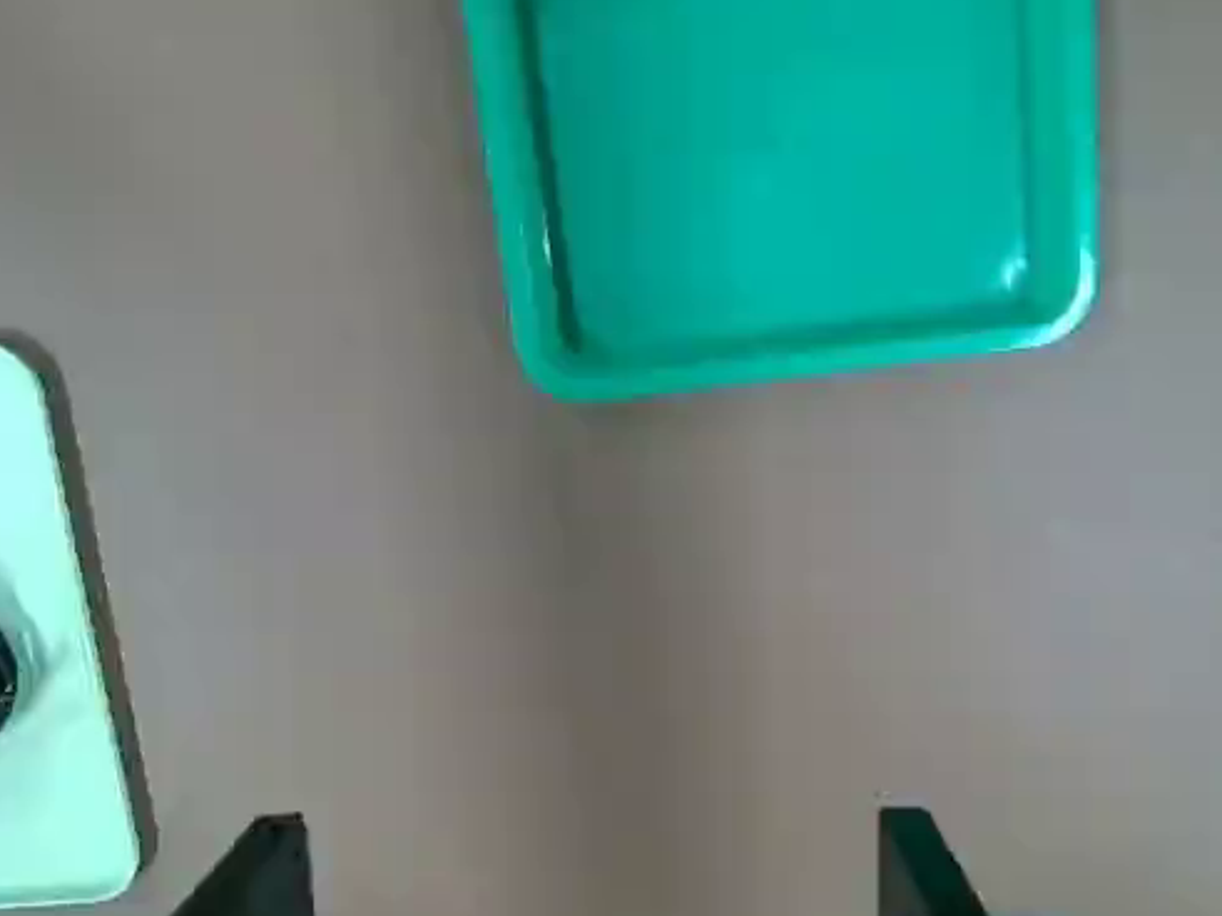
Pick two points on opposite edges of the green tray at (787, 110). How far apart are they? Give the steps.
Physical span ≈ 33.5 cm
Opposite edges: (488, 159), (1093, 84)
Span in pixels = √((1093 − 488)² + (159 − 84)²) = 610 px
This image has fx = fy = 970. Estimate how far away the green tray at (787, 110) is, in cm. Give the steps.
Depth = focal length × physical span / span in pixels = 970 × 33.5 / 610 = 53.3 cm
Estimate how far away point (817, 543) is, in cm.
60.3
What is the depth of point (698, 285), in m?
0.568
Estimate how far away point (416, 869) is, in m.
0.649
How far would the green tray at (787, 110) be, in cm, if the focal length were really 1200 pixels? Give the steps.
Depth = focal length × physical span / span in pixels = 1200 × 33.5 / 610 = 65.9 cm
